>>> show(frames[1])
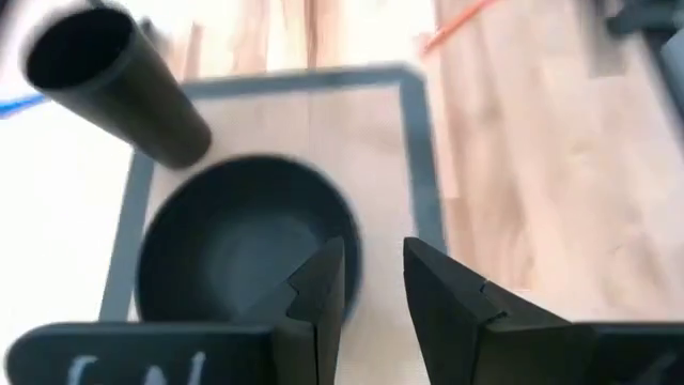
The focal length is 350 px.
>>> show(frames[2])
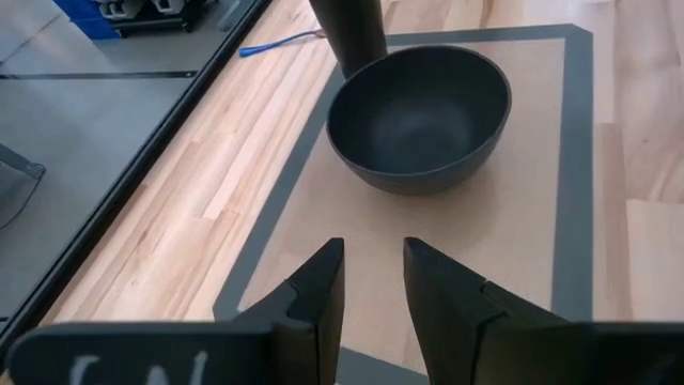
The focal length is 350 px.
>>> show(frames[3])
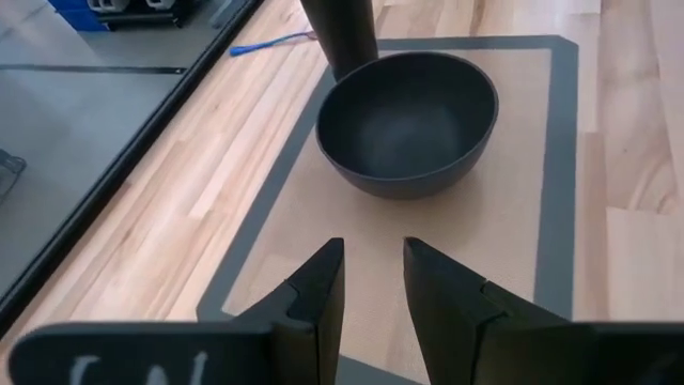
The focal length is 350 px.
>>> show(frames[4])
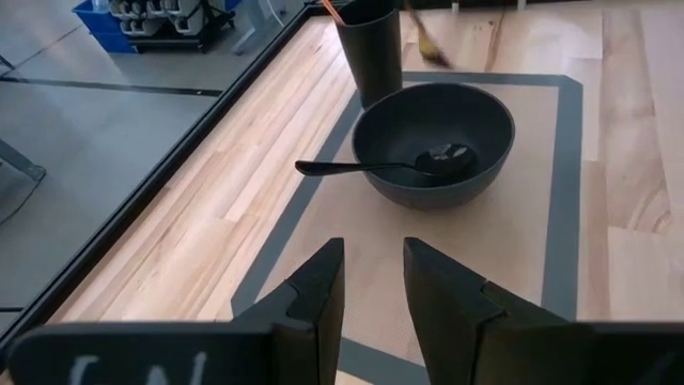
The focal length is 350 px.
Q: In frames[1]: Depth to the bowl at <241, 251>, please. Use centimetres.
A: 28.2 centimetres.
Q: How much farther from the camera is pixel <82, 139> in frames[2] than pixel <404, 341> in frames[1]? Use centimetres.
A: 203.5 centimetres.
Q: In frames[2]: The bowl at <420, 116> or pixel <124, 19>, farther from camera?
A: Pixel <124, 19>.
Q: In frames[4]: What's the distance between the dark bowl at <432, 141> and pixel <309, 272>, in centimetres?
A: 34.2 centimetres.
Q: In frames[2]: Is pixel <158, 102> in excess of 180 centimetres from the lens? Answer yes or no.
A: Yes.
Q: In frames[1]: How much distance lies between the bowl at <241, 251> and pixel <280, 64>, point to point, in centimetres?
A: 21.2 centimetres.
